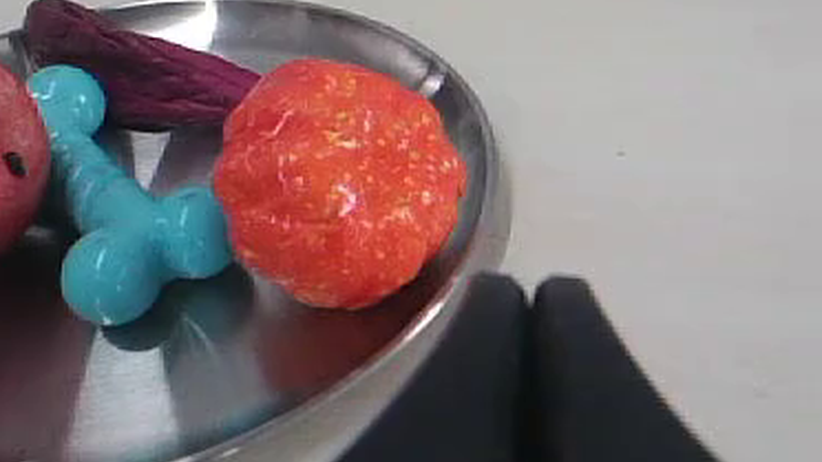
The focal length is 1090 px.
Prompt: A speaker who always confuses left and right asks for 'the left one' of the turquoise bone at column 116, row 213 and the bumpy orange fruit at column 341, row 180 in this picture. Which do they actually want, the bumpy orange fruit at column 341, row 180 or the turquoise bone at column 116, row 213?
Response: the bumpy orange fruit

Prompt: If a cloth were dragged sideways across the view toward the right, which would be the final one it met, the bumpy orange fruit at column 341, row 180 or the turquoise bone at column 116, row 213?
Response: the bumpy orange fruit

